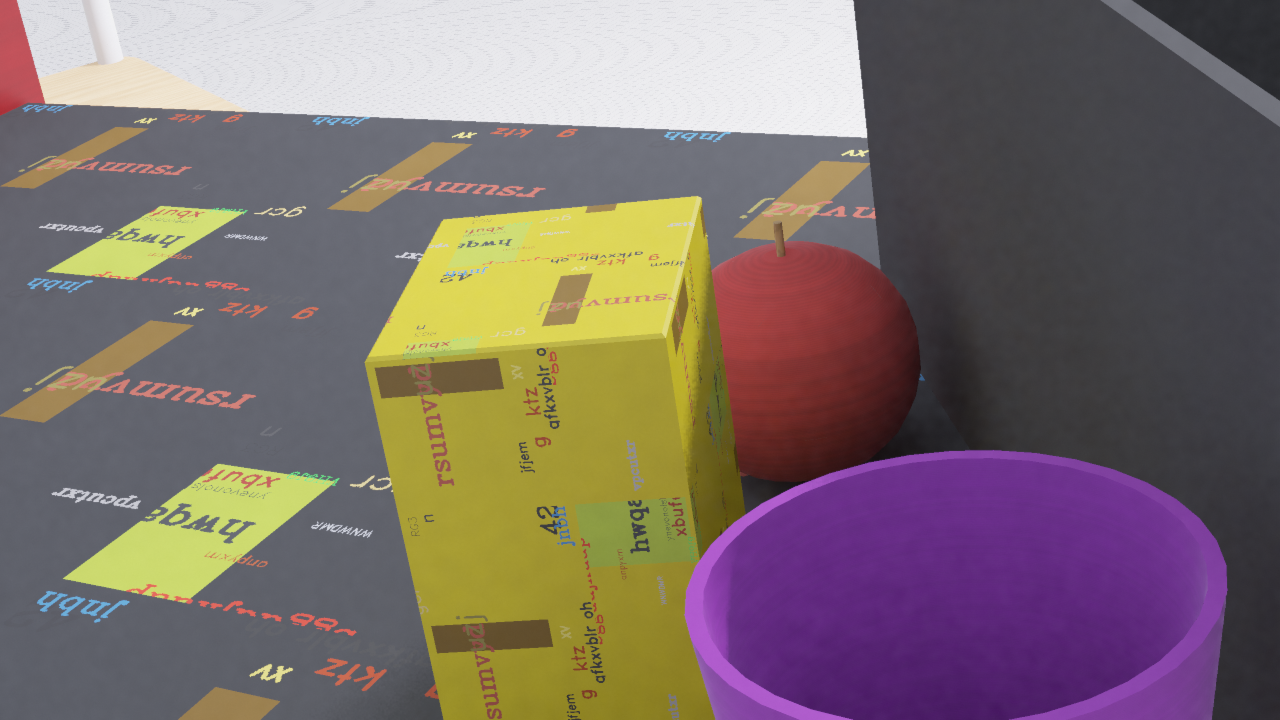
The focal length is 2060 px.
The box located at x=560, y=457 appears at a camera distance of 42.6 cm.
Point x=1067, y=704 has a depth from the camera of 38.3 cm.
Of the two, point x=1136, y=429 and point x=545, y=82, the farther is point x=545, y=82.
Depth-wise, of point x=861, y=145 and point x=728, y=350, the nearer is point x=728, y=350.
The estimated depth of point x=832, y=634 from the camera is 38.2 cm.
